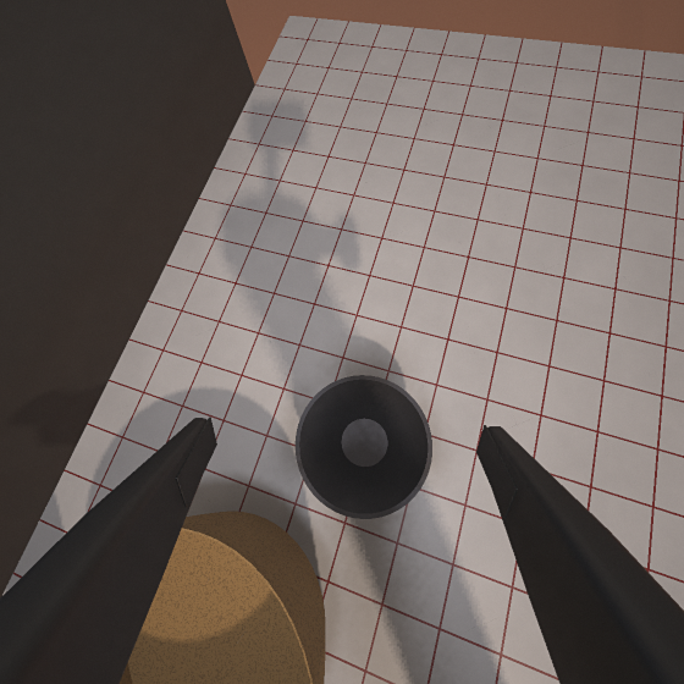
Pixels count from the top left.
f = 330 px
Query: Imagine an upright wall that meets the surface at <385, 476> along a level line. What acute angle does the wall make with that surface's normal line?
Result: 56 deg
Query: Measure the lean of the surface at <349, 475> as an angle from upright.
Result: 34 deg
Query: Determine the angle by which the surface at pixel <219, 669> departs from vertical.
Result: 90 deg
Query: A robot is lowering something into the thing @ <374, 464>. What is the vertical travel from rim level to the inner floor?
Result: 4.3 centimetres
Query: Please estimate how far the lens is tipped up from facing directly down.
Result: 17 deg
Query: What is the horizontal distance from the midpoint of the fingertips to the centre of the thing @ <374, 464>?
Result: 0.5 centimetres
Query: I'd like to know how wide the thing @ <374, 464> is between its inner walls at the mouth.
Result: 9.9 centimetres
